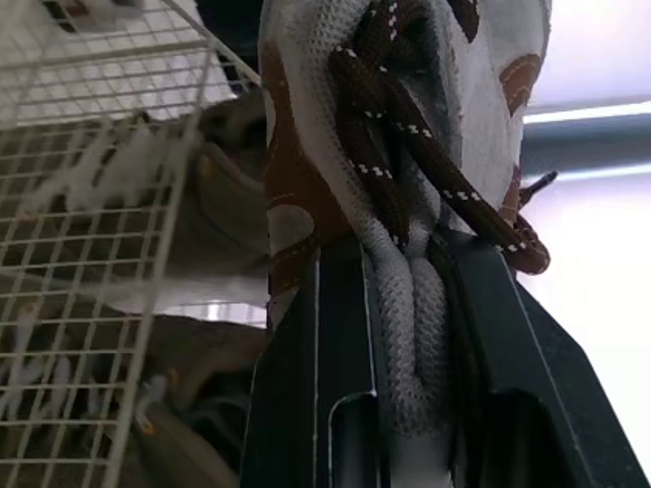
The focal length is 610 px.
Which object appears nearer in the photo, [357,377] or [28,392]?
[357,377]

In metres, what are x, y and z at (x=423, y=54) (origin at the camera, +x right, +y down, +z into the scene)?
(0.015, -0.028, 0.089)

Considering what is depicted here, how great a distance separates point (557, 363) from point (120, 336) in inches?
6.74

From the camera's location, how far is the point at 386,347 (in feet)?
0.238

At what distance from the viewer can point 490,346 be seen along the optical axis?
6.5 cm

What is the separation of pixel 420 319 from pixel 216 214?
0.176m

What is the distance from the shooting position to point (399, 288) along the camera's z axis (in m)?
0.076

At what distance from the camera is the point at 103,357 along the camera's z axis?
0.204 meters

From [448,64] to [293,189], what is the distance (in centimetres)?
3.0

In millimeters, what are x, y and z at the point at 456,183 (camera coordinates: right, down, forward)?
(18, -8, 81)

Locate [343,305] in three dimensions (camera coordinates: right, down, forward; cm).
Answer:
(0.2, 0.7, 7.2)

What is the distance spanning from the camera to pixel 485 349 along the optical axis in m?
0.065

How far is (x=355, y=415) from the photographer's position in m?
0.064

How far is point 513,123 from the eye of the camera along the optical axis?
0.116 m

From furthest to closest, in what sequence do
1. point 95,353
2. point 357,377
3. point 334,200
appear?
1. point 95,353
2. point 334,200
3. point 357,377

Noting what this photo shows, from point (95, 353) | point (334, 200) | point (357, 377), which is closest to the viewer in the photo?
point (357, 377)

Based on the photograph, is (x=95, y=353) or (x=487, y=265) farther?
(x=95, y=353)

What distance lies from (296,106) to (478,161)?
1.14 inches

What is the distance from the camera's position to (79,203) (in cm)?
24.7

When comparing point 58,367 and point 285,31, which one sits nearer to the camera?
point 285,31

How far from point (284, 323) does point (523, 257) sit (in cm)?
3.4

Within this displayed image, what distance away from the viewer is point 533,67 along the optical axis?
0.129 m
